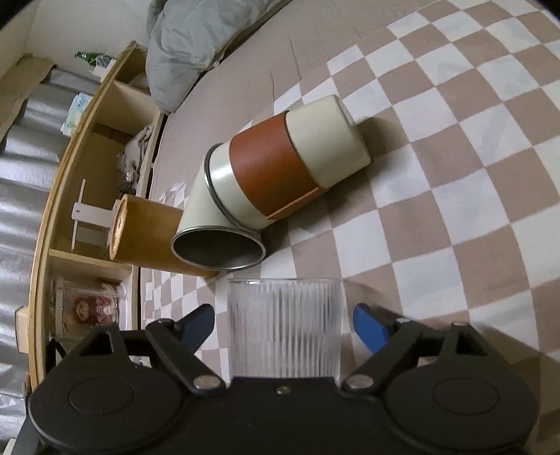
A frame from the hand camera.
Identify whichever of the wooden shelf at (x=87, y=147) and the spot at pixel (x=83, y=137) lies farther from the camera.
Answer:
The wooden shelf at (x=87, y=147).
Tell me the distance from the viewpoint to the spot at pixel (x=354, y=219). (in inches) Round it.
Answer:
7 in.
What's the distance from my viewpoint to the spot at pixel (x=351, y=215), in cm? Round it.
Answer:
18 cm.
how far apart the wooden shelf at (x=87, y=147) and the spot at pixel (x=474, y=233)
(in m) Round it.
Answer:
1.21 m.
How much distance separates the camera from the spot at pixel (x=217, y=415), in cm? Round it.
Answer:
4 cm.
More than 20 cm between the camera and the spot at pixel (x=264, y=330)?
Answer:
No.
